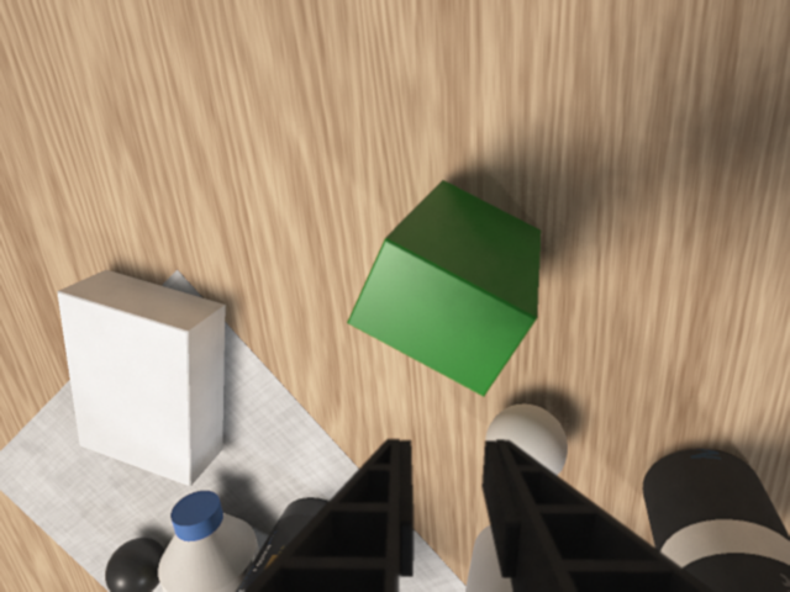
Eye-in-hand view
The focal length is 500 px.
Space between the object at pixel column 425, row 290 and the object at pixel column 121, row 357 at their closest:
121 mm
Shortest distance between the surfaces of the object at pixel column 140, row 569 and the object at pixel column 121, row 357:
107 mm
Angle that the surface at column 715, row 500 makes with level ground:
90°
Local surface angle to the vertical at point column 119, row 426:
90°
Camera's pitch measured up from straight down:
28°
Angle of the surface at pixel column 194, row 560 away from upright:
51°
